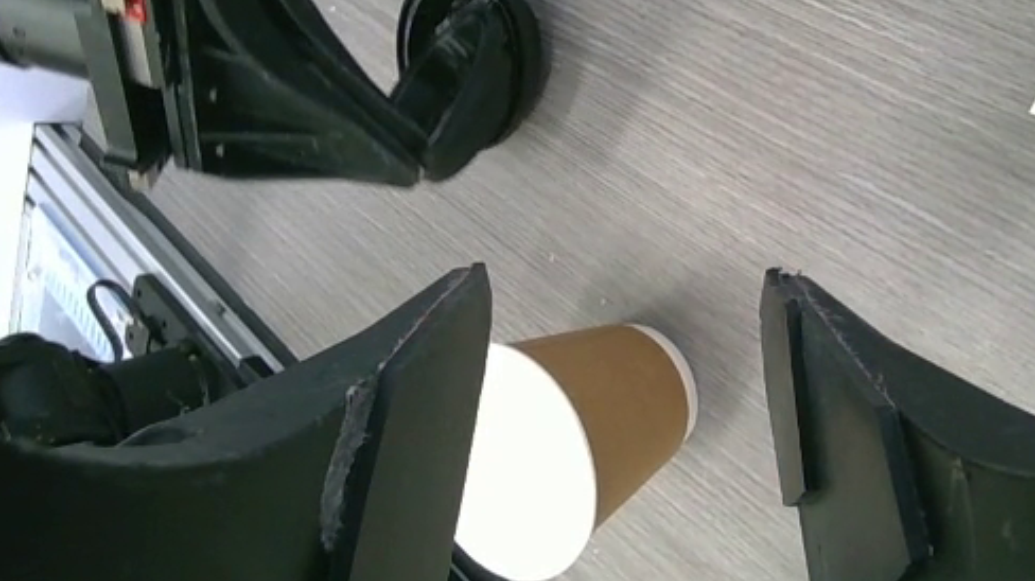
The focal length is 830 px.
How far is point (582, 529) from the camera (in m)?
0.279
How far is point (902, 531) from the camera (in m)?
0.077
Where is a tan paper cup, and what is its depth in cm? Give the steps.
Position in the image: (584, 412)
Opposite edges: (558, 573), (602, 327)
Apparent size = sqrt((602 - 558)^2 + (573 - 327)^2) = 250 px
True size ≈ 9.3 cm
Distance = focal length * true size / apparent size = 830 * 9.3 / 250 = 30.9 cm
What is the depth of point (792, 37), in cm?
31.8
